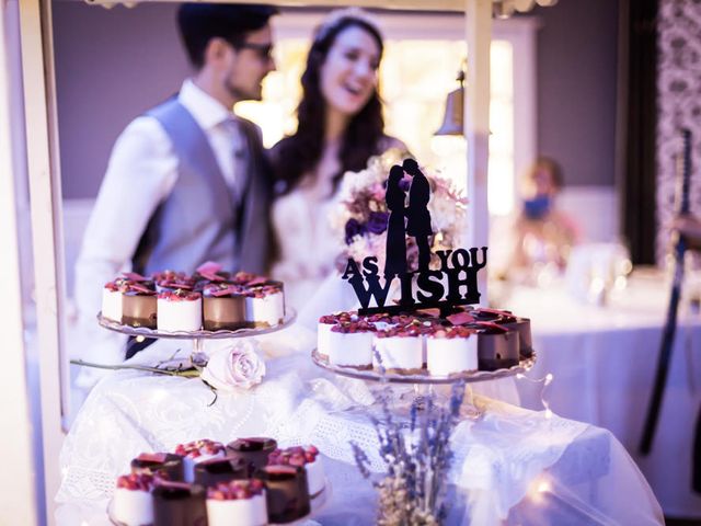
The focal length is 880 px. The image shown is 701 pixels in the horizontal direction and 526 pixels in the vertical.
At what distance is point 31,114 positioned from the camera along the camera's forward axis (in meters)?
2.79

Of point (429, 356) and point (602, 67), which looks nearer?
point (429, 356)

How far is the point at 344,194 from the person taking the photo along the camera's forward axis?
2926 millimetres

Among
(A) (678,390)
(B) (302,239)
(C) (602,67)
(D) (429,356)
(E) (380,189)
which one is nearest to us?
(D) (429,356)

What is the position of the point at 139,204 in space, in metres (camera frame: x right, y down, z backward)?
(-1.00, -0.28, -4.18)

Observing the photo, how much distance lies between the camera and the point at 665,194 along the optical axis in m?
6.79

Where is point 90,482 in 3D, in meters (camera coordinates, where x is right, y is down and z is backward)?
(-0.69, 0.59, -2.34)

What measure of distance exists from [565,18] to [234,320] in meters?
5.09

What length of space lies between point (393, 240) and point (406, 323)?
0.76 ft

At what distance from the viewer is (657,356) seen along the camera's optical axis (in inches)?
165

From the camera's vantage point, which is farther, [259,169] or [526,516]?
[259,169]

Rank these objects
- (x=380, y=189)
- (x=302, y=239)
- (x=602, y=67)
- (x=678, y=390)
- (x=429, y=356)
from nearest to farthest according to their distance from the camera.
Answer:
(x=429, y=356) < (x=380, y=189) < (x=678, y=390) < (x=302, y=239) < (x=602, y=67)

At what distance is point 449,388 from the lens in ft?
9.02

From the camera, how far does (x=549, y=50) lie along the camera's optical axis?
6.76 metres

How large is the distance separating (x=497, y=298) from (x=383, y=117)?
136 centimetres

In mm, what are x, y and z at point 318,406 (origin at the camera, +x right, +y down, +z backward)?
(-89, 392, -2408)

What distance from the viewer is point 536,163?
20.2ft

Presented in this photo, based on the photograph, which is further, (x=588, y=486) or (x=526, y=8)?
(x=526, y=8)

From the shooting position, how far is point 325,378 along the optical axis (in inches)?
105

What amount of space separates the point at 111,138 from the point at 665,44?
4.09 metres

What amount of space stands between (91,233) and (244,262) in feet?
3.34

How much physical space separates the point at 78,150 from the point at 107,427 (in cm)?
335

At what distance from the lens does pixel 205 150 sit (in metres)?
4.38
